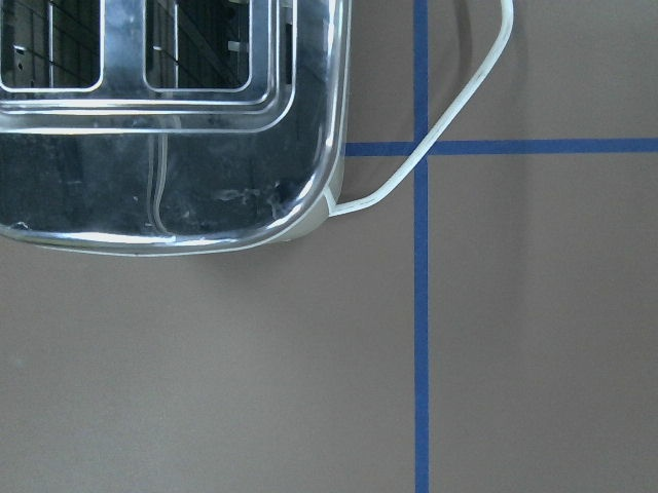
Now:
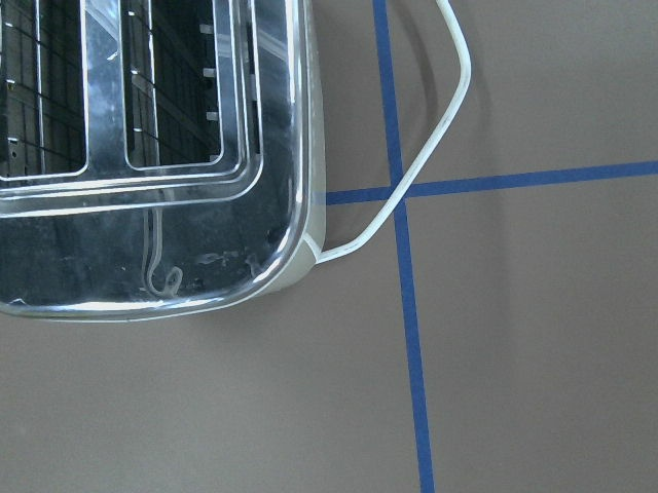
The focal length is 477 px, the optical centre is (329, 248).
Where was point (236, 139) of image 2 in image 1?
[267, 65]
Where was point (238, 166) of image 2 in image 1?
[265, 96]
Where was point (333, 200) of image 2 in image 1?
[352, 152]
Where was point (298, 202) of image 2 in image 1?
[328, 142]
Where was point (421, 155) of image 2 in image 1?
[449, 110]
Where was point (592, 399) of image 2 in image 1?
[597, 376]
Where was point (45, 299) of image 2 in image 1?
[49, 225]
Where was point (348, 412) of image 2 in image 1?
[348, 369]
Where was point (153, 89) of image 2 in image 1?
[175, 6]
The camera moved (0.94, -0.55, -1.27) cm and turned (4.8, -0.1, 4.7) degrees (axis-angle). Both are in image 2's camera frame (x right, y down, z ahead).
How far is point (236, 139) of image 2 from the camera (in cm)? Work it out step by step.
Same point in image 1: (267, 65)
Lens distortion: small
Corrected for the turn = (267, 65) rotated by (-4.8, 0.1, -4.7) degrees = (257, 115)
Disparity in y = 115 - 139 = -24 px
Pixels from centre = 115 - 248 = -133 px
Depth = (focal length * move down - pixels from centre * move ahead) / disparity = (477 * (-0.55) - (-133) * (-1.27)) / (-24) = (-262.35 - 168.91) / (-24) = -431.26 / (-24) = 18.0 cm
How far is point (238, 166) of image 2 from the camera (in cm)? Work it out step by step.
Same point in image 1: (265, 96)
Lens distortion: small
Corrected for the turn = (265, 96) rotated by (-4.8, 0.1, -4.7) degrees = (257, 144)
Disparity in y = 144 - 166 = -22 px
Pixels from centre = 144 - 248 = -104 px
Depth = (focal length * move down - pixels from centre * move ahead) / disparity = (477 * (-0.55) - (-104) * (-1.27)) / (-22) = (-262.35 - 132.08) / (-22) = -394.43 / (-22) = 17.9 cm
